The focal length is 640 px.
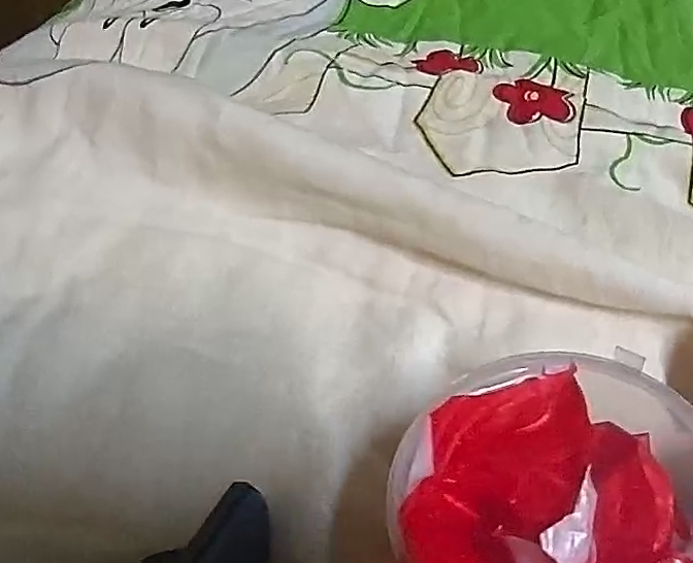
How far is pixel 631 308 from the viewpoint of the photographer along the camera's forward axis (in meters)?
0.140

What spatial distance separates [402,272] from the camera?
0.155m

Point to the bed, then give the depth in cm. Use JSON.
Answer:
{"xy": [69, 341], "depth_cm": 14.7}

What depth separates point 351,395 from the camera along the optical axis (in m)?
0.133

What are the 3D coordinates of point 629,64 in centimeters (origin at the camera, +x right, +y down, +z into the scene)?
(11.1, -9.1, 23.0)

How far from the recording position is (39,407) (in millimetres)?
134

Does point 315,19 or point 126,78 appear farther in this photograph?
point 315,19

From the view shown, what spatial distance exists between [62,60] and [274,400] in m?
0.193

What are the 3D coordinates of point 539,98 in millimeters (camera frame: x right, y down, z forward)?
(66, -65, 210)

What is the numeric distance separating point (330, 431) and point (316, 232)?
0.057 m

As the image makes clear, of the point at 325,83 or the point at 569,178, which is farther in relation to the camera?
the point at 325,83

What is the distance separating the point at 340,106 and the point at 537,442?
0.474 ft

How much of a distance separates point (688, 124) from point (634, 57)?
0.052 m

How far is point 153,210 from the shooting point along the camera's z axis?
17.4 centimetres

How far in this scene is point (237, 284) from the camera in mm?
155

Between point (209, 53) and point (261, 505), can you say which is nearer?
point (261, 505)

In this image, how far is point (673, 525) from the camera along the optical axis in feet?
0.255

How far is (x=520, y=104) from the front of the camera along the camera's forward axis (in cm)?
20.7

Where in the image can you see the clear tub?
[566,516]
